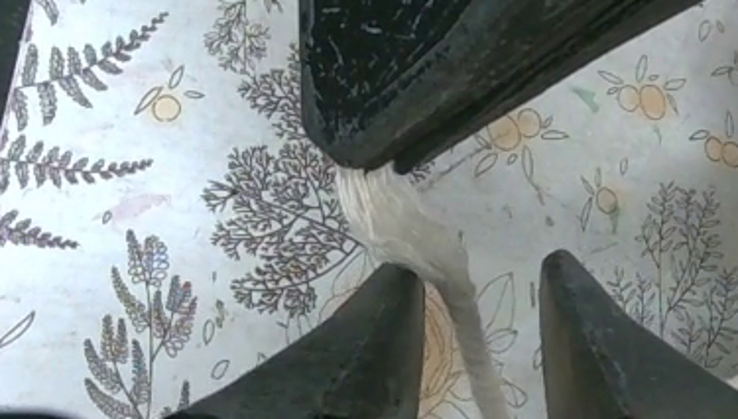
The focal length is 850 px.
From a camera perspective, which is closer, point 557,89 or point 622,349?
point 622,349

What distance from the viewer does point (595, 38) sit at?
0.088 meters

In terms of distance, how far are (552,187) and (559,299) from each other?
160 millimetres

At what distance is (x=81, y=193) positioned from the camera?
23.0cm

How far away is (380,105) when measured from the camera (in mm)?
101

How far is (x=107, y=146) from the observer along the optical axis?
0.234 metres

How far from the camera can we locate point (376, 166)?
11.5 cm

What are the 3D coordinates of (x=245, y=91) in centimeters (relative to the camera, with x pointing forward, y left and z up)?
(24.8, 3.4, 3.4)

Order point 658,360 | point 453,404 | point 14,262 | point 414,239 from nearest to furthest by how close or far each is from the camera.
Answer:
point 658,360 → point 414,239 → point 14,262 → point 453,404

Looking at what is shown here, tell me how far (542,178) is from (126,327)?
0.130 meters

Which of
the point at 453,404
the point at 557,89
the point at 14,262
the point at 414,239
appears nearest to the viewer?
the point at 414,239

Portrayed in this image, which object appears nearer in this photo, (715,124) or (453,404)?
(453,404)

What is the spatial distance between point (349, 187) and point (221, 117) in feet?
0.429

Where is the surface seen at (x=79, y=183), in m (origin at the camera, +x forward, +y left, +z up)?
(0.230, 0.073, 0.007)

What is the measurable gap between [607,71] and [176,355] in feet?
0.546

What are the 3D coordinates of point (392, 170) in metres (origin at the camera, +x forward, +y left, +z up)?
(0.119, -0.004, 0.006)

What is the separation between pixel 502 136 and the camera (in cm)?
26.9

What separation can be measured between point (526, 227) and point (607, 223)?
30mm

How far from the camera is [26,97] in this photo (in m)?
0.231

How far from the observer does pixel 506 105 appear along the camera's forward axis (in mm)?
103

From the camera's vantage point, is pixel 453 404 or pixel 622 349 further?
pixel 453 404

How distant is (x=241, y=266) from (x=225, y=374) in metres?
0.029

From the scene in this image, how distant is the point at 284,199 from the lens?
9.63 inches
